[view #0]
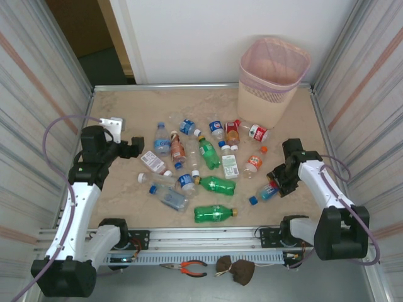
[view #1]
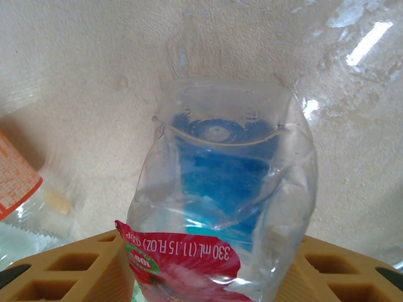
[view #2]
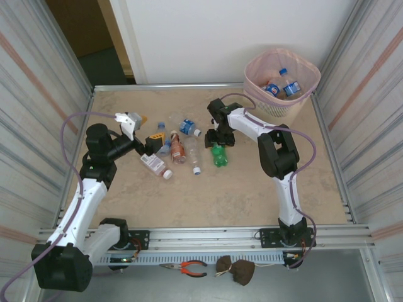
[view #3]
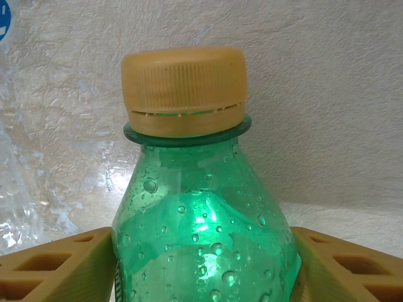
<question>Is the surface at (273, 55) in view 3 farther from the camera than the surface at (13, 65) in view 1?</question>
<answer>No.</answer>
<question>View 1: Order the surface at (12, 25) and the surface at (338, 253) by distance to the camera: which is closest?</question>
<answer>The surface at (338, 253).</answer>
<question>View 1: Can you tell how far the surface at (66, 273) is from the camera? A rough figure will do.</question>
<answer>61 mm.</answer>
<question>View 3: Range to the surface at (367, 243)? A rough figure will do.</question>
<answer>106 mm.</answer>
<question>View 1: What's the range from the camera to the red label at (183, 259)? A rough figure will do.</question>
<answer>62 mm.</answer>
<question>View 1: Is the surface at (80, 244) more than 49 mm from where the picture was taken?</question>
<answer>Yes.</answer>
